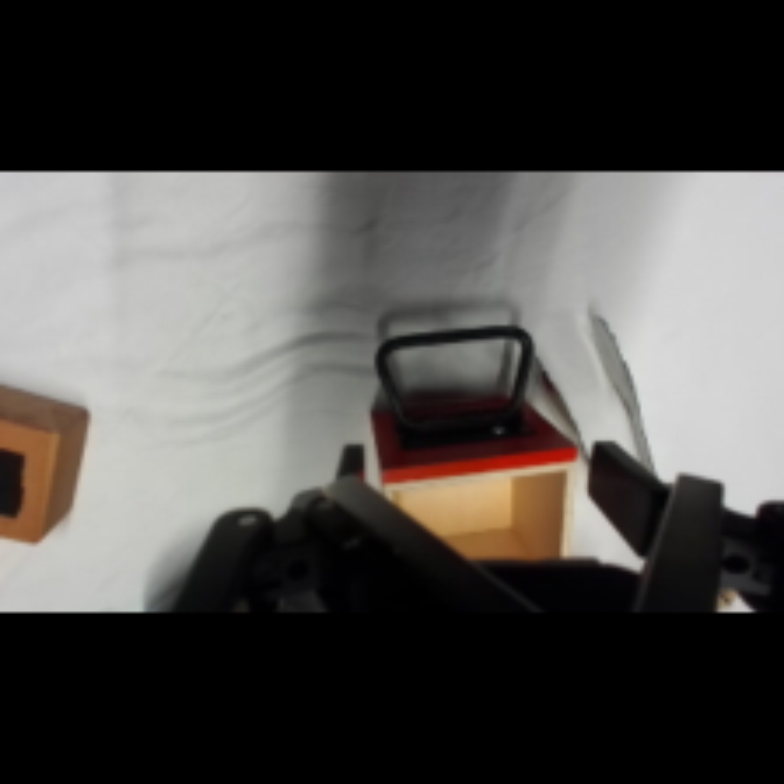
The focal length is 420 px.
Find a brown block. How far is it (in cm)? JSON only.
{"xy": [43, 442], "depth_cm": 26.3}
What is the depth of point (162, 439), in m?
0.31
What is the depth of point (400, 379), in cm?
31.8
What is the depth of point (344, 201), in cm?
27.4
